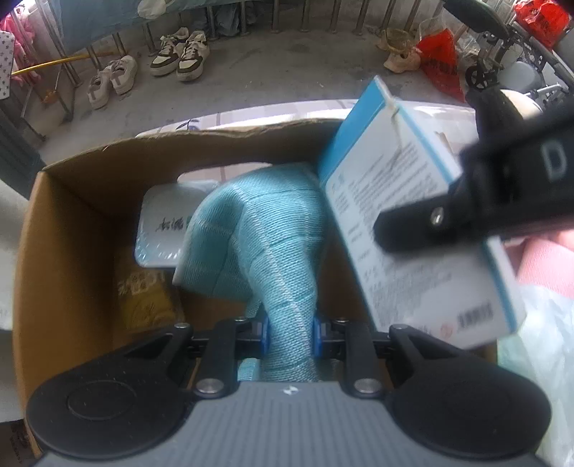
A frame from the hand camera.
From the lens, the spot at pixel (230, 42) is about 966 mm away.
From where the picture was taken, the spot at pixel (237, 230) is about 143 mm away.
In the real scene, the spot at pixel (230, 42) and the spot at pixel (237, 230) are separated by 1270 mm, point to point.
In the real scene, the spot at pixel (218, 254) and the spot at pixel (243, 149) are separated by 72 mm, point to point.
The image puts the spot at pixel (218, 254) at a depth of 153 mm.
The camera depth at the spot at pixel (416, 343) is 84 mm.
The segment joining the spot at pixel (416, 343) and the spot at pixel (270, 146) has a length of 143 mm.
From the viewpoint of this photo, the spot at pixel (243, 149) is 170 mm away.
